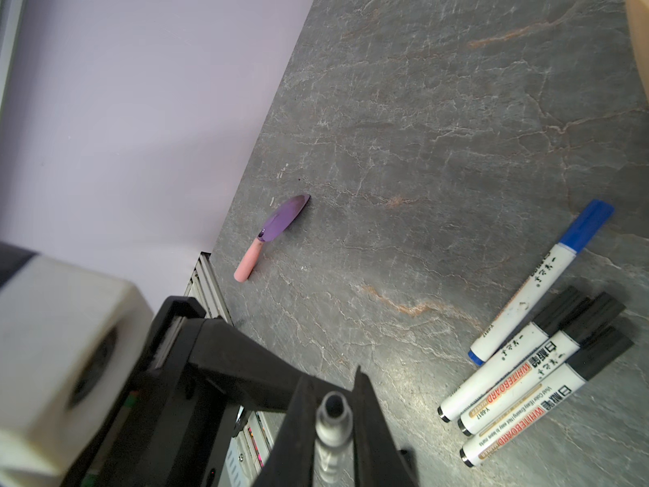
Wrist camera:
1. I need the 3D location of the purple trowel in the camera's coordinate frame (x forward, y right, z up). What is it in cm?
43.2, -7.3, 3.0
